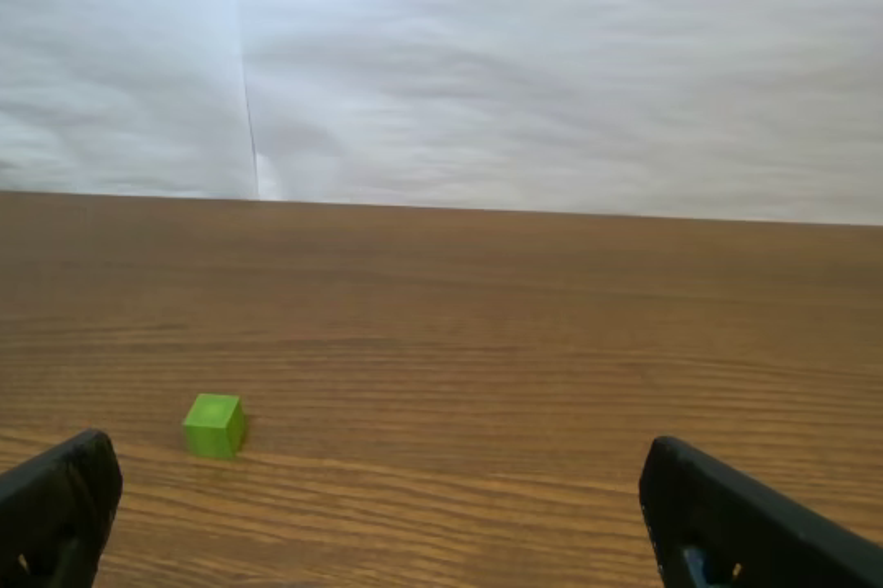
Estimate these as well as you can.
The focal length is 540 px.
In this picture, the green cube is left of the gripper or right?
Answer: Left.
Range to the green cube? Report lengths in cm.
Answer: 30.4 centimeters.
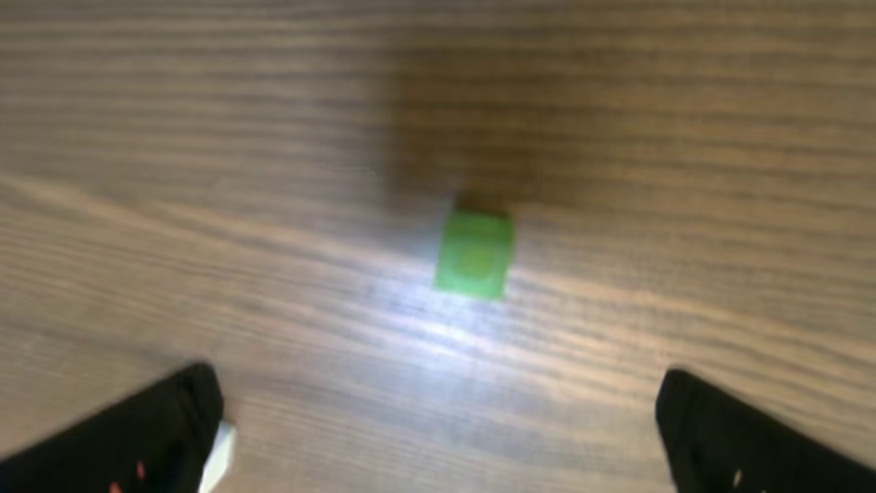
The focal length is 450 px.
In this picture, the green cube is left of the gripper or right?
Answer: Right.
Range to the green cube? Report lengths in cm.
Answer: 16.3 centimeters.
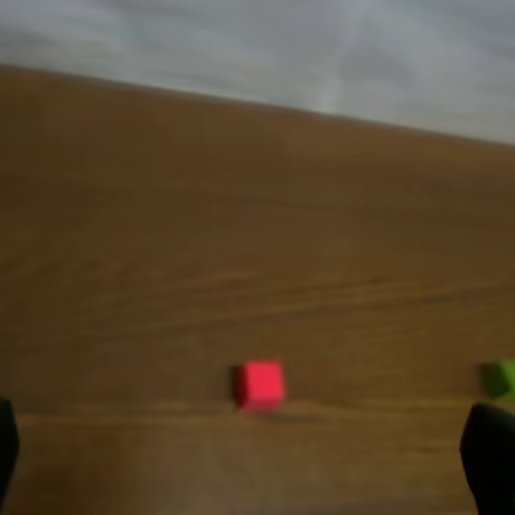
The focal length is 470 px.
In this picture, the green cube near (511, 378) is left of the gripper or right?
Answer: Right.
Range to the green cube near (511, 378)? Report lengths in cm.
Answer: 38.9 centimeters.
